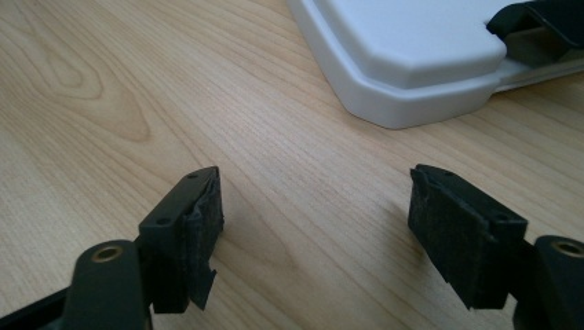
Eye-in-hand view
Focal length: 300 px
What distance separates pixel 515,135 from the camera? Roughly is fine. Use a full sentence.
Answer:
Relative to the camera, pixel 515,135 sits at a depth of 5in.
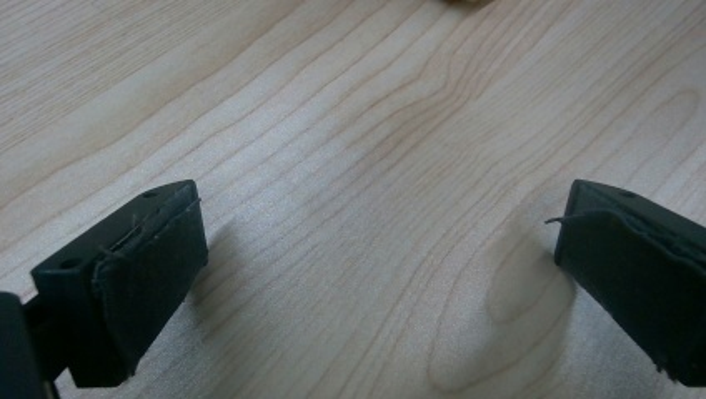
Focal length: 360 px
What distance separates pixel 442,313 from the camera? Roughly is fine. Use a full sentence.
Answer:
Relative to the camera, pixel 442,313 sits at a depth of 4in.
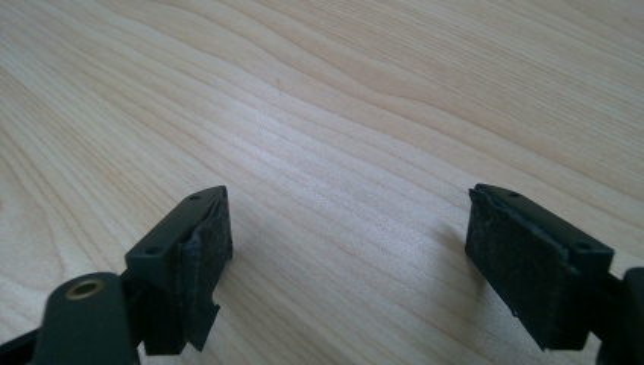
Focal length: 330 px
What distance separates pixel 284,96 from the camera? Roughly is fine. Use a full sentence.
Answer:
Relative to the camera, pixel 284,96 sits at a depth of 5in.
